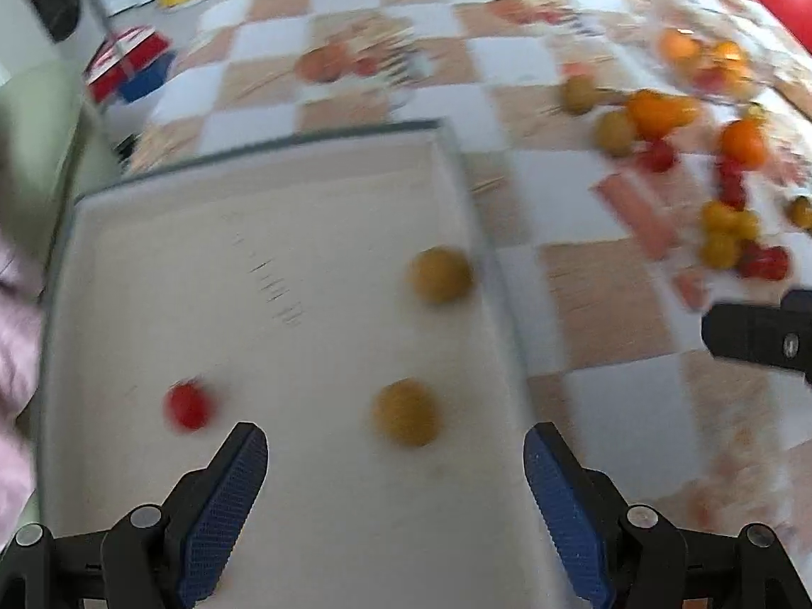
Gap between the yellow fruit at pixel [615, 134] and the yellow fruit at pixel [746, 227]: 8 cm
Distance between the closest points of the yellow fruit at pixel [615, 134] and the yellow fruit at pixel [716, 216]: 5 cm
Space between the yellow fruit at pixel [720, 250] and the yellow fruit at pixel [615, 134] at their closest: 7 cm
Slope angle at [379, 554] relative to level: 3 degrees
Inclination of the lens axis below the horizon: 66 degrees
